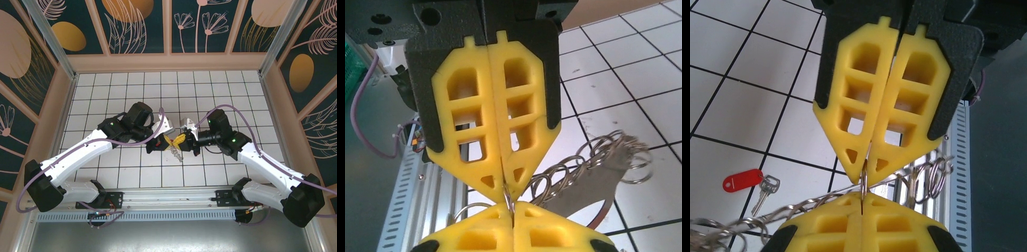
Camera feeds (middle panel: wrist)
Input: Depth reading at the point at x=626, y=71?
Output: around 461 mm
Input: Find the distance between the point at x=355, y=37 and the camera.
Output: around 93 mm
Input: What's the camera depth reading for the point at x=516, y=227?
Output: around 70 mm
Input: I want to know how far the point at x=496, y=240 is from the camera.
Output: around 65 mm
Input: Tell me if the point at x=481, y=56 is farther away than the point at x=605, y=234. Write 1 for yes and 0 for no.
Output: 0
